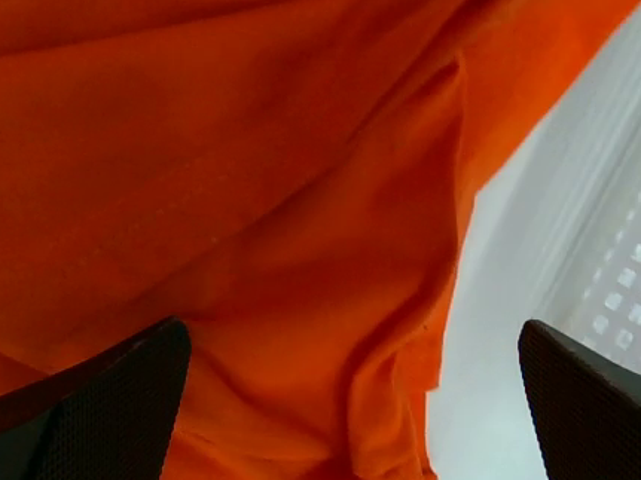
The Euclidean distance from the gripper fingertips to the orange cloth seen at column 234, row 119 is 5.9 centimetres.
